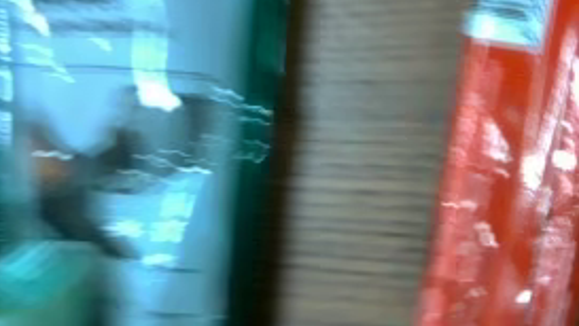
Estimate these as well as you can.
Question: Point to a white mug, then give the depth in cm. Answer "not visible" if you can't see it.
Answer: not visible

Question: how far away is the red stick packet from the camera in this shot
In cm, please. Leave out the unit. Answer "not visible" if you can't see it.
Answer: 11.0

Question: Which one is more distant from the lens: the surface at 577,24 or the surface at 39,85?
Answer: surface at 39,85

Question: what's the real distance the surface at 5,161 to the surface at 571,155
In cm, please. Leave out the unit.
Answer: 12.1

